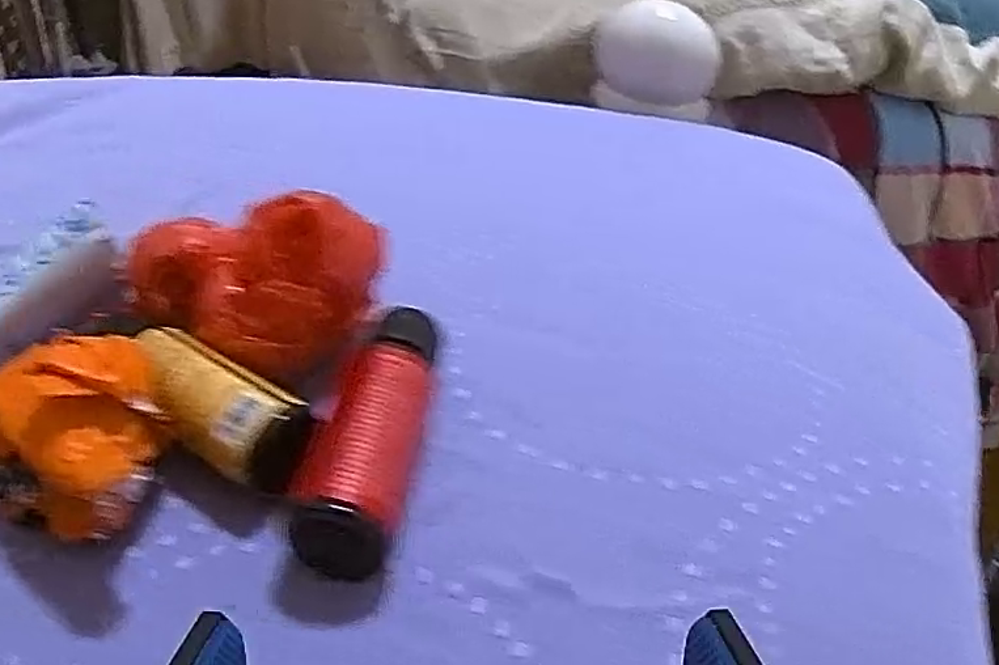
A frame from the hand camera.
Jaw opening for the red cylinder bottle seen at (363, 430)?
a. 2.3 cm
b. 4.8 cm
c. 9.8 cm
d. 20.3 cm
a

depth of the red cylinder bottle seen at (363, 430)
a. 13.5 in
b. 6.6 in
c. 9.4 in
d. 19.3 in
b

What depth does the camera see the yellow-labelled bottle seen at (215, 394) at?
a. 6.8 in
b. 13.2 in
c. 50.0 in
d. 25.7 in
a

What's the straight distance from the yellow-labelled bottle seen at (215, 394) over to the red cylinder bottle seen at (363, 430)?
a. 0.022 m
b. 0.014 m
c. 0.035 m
c

